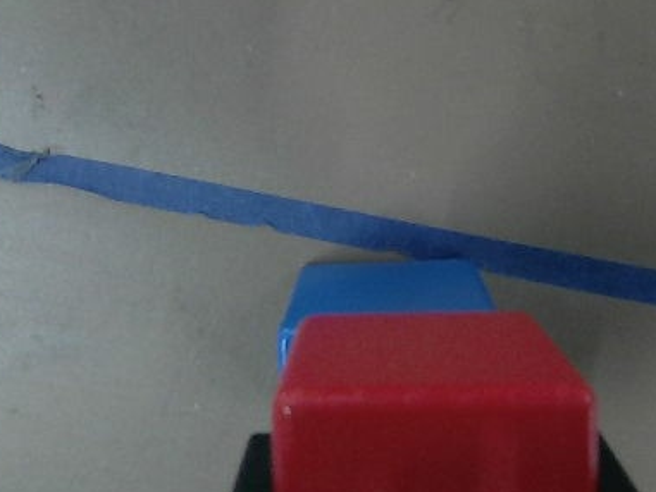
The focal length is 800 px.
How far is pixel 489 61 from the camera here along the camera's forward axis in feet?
0.68

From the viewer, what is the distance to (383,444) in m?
0.13

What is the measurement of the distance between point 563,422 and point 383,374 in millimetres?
30

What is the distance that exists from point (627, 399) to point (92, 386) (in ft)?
0.50

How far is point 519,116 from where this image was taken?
0.21 meters

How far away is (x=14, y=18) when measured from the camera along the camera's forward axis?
0.692 ft

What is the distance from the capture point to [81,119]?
0.711 ft

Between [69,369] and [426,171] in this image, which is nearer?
[426,171]

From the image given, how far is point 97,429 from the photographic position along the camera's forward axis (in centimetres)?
24.0

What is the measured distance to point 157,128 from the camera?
216 mm

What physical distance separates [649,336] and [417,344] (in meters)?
0.11

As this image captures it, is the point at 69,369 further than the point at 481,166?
Yes

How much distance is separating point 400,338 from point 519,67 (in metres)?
0.09

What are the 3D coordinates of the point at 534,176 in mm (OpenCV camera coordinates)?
(56, -19, 214)

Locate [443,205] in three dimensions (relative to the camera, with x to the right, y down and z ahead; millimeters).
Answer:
(31, -11, 217)

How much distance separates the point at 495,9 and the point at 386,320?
0.09 metres

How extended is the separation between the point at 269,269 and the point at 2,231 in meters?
0.07

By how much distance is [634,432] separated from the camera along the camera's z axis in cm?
23.1

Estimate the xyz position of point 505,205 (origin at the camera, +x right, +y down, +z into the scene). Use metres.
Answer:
(0.048, -0.011, 0.216)

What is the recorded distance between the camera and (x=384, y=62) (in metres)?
0.21
